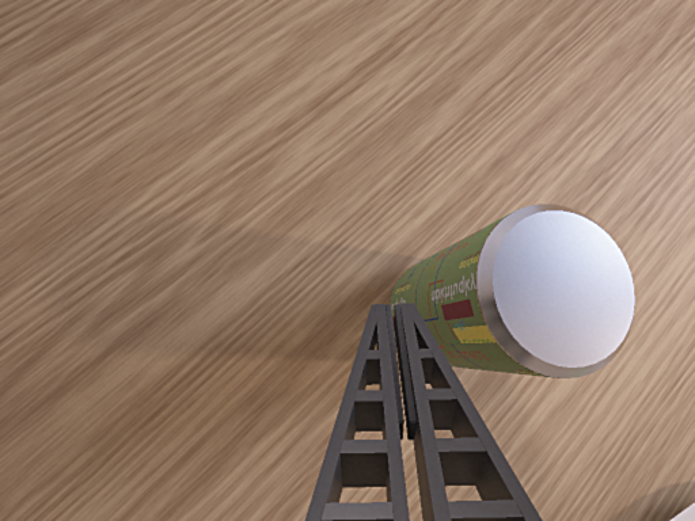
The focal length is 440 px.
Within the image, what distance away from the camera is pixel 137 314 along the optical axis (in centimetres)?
24.5

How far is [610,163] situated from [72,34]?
1.225 feet

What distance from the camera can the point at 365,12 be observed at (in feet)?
1.019

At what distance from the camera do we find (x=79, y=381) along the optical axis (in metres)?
0.233

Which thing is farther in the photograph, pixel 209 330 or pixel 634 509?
pixel 634 509

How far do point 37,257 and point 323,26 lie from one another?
0.230 metres

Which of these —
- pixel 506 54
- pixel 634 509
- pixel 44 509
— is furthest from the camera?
pixel 506 54

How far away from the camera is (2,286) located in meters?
0.235

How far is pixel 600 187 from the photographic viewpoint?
32.0 centimetres

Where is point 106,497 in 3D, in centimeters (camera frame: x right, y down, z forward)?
(-12.4, 12.2, 22.6)

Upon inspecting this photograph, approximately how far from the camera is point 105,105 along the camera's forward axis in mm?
264

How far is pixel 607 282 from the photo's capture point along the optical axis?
164 millimetres

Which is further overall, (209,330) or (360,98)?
(360,98)

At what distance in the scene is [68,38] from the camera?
267mm

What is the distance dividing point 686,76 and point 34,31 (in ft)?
1.551

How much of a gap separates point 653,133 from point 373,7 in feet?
0.768

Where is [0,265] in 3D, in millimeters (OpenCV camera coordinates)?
(-187, 3, 237)
